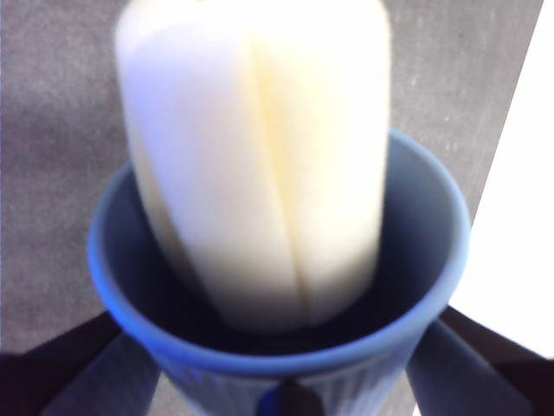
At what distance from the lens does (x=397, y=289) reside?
11.0 cm

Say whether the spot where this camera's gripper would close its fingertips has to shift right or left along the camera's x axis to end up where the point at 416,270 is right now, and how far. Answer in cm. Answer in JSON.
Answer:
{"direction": "right", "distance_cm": 3.4}

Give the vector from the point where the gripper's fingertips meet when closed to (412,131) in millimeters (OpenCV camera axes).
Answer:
(132, -103, 268)

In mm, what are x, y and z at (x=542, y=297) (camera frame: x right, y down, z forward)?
(412, 145, 624)

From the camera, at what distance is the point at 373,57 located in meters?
0.077

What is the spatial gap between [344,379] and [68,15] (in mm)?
156

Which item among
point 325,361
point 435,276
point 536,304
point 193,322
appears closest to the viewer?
point 325,361

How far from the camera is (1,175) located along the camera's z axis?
0.478 feet

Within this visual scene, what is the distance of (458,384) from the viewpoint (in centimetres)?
9.0

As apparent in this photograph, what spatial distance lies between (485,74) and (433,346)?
0.514 metres

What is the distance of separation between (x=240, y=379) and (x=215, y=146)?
0.040 m

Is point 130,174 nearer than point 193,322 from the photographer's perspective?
Yes

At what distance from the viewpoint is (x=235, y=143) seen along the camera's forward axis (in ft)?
0.238

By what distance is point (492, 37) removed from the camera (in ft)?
1.607

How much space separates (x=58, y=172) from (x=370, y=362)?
5.85 inches

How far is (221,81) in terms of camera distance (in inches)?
2.65

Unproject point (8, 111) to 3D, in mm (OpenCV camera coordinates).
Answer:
(-99, -34, 141)

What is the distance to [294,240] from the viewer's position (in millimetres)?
86

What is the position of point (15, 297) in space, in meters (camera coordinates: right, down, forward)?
(-0.112, 0.038, 0.164)

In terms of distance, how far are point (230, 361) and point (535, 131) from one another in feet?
2.249

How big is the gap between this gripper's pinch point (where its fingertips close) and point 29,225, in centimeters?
10.7

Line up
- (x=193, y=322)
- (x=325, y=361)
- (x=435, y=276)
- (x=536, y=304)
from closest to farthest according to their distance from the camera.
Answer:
1. (x=325, y=361)
2. (x=435, y=276)
3. (x=193, y=322)
4. (x=536, y=304)

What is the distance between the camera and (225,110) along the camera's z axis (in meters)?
0.069

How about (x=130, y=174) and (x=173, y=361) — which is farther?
(x=130, y=174)

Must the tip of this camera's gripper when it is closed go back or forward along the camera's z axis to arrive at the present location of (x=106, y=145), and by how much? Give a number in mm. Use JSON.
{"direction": "forward", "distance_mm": 37}

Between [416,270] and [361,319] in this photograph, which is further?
[361,319]

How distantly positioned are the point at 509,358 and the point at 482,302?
0.689 metres
